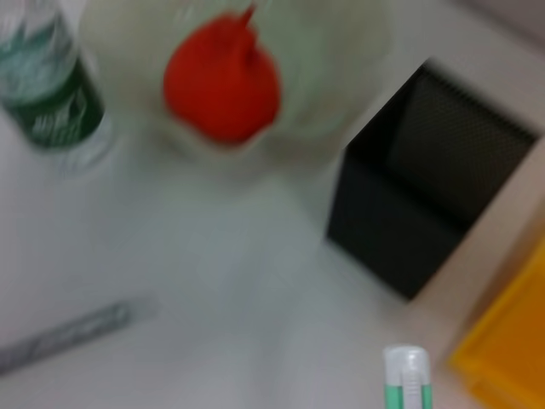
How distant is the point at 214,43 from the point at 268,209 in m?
0.12

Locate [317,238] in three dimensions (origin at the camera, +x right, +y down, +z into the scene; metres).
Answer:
(0.028, 0.023, 0.366)

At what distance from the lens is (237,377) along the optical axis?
1.066 feet

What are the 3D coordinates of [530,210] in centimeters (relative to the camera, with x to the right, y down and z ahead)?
(18.1, 0.4, 37.5)

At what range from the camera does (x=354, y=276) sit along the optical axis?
0.35 meters

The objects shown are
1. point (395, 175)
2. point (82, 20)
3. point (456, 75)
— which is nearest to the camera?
point (395, 175)

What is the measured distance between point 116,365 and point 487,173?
0.825 ft

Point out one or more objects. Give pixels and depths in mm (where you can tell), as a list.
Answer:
- yellow bin (511, 353): 327 mm
- red fruit (223, 83): 347 mm
- clear bottle (47, 81)
- green stick (408, 377)
- black mesh pen holder (426, 182)
- white counter (222, 282): 353 mm

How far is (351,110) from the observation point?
41.3 centimetres

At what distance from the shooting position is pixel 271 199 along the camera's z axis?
1.249 feet

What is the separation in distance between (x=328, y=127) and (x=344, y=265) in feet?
0.37

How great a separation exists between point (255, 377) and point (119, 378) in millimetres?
85

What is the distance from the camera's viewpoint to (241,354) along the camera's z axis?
13.03 inches

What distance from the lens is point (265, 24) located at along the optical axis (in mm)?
440

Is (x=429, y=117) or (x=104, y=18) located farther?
(x=104, y=18)

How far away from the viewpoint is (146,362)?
1.081 ft

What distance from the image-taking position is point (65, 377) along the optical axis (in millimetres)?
326

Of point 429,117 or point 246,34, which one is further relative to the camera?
point 246,34
